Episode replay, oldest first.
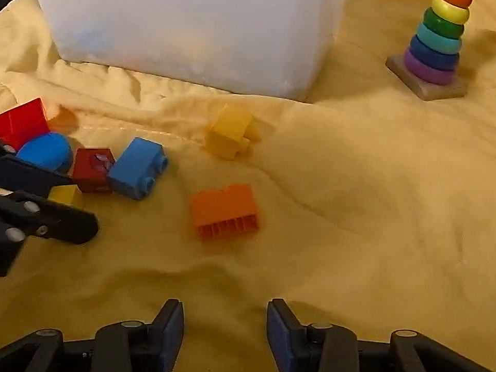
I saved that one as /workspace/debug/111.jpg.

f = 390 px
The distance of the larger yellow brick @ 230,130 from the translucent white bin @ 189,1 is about 9 cm.
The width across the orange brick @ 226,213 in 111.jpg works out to 3 cm.
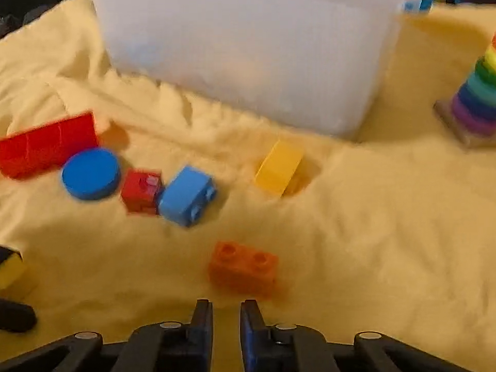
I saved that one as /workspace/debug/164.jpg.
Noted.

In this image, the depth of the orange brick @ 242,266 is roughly 18 cm.
